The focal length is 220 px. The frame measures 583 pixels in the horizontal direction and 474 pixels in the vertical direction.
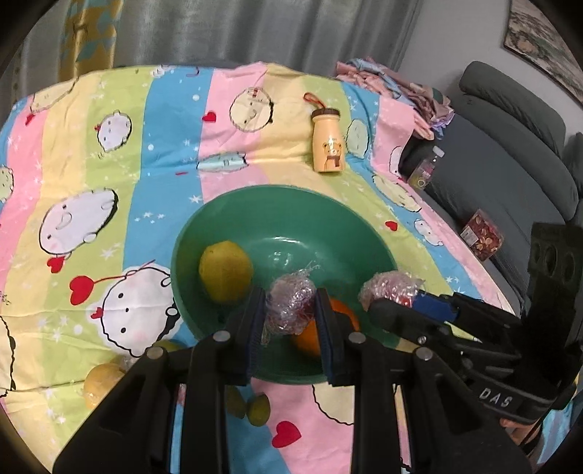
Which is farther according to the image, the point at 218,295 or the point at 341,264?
the point at 341,264

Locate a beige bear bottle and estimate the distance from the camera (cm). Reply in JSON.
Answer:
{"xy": [328, 142], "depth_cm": 42.2}

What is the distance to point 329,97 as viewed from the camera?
0.455m

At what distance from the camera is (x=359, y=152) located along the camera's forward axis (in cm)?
55.8

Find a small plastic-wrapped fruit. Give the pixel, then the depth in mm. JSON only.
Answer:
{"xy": [290, 308], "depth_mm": 110}

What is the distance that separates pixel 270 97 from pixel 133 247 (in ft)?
1.227

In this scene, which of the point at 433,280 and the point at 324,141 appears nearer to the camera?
the point at 433,280

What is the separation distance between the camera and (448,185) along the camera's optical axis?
56.8 centimetres

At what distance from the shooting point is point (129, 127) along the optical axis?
29.0 cm

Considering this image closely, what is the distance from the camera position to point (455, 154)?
551 mm

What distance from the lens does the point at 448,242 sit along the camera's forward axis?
443mm

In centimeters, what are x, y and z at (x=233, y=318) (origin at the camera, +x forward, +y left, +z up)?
(9.2, 2.6, -3.5)

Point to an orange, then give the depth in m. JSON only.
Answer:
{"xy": [310, 339], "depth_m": 0.172}

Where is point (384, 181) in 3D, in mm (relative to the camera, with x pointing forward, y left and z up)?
(560, -250, 155)

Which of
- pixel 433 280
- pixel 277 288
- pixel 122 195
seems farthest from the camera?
pixel 433 280

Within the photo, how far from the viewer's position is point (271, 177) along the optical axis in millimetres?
406

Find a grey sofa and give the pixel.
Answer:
(510, 164)

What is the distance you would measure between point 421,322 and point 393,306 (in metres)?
0.020

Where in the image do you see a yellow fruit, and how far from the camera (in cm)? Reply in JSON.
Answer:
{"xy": [225, 272], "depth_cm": 19.5}

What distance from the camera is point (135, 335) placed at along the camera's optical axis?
164mm

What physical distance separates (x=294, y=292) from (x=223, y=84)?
16.98 inches

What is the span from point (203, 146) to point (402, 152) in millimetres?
648

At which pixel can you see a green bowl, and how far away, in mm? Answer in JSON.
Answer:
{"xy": [292, 208], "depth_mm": 266}
